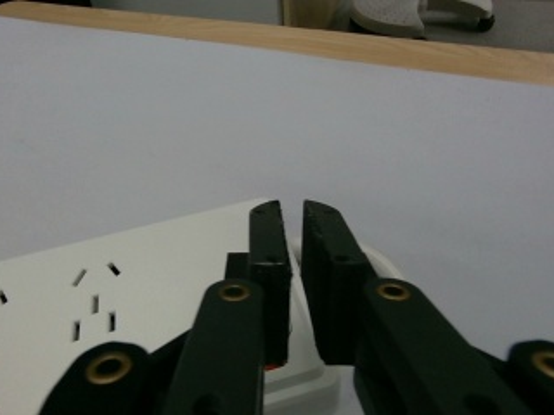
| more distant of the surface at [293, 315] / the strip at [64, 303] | strip at [64, 303] |
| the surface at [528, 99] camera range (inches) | 9.8 |
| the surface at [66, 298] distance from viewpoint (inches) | 5.5 |
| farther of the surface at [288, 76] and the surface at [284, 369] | surface at [288, 76] |
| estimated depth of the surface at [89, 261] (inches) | 5.9 |
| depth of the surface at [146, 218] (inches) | 7.8 |
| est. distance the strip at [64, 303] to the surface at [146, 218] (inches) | 2.7 |
